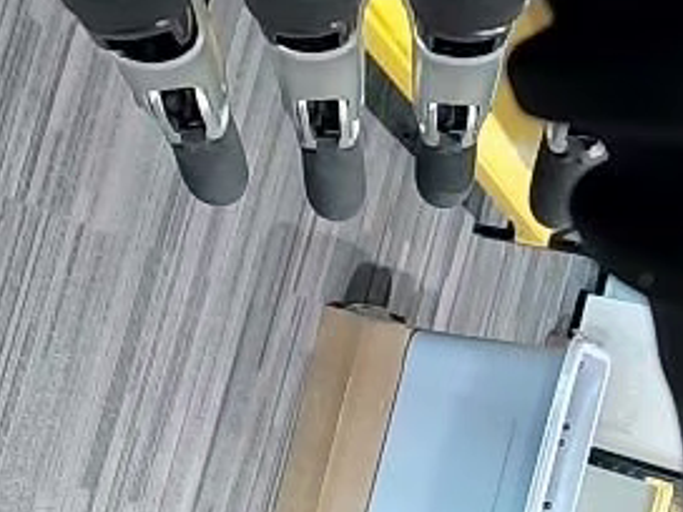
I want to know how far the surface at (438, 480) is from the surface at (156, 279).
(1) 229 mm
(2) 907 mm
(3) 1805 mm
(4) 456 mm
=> 4
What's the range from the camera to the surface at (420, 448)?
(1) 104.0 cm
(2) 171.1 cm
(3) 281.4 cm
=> 1
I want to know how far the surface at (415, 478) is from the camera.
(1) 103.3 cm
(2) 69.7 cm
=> 1
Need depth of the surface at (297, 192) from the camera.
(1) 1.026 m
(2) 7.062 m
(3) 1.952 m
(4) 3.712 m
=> 1
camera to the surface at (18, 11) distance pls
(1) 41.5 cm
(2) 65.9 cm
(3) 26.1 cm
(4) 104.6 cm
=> 2
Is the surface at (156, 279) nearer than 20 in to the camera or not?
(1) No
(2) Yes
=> 1
